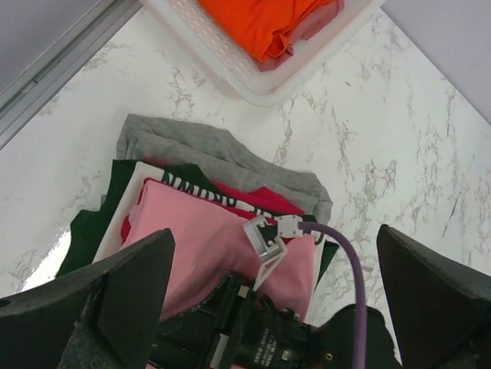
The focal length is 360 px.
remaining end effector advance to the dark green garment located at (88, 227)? 5.2 inches
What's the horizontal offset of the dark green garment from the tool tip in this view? left by 7.9 inches
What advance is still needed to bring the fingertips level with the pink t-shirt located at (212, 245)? 3.9 inches
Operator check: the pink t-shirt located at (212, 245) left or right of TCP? left
